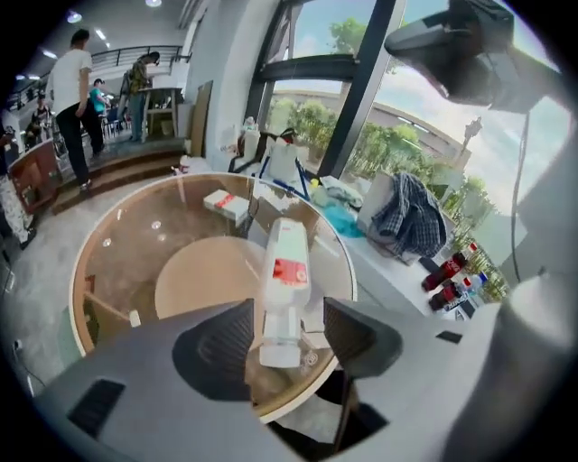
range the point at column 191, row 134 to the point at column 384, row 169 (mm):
2178
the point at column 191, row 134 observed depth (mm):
1334
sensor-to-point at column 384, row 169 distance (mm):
552
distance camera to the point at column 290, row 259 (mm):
166
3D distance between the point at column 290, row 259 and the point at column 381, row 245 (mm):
449
